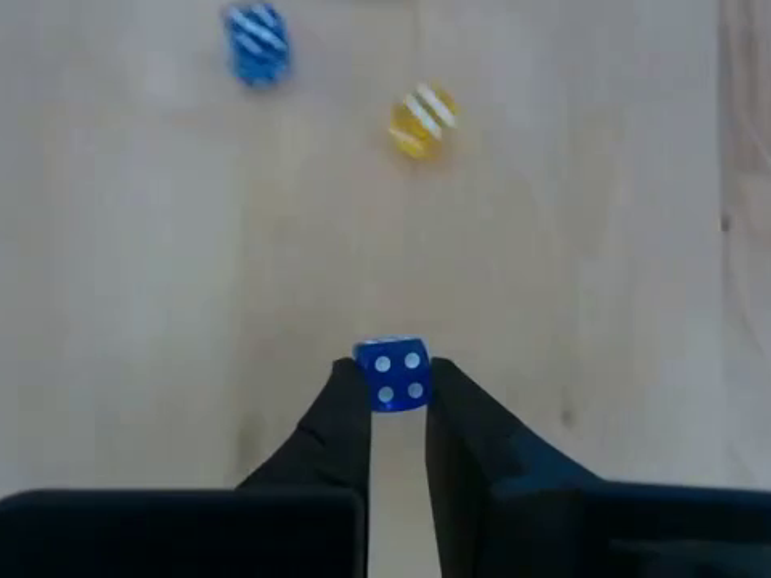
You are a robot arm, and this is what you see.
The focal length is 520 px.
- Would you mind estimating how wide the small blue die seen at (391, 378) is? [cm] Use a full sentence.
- The physical width of the small blue die seen at (391, 378) comes out to 1.2 centimeters.
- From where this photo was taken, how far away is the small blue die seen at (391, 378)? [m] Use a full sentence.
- Relative to the camera, the small blue die seen at (391, 378) sits at a depth of 0.097 meters.
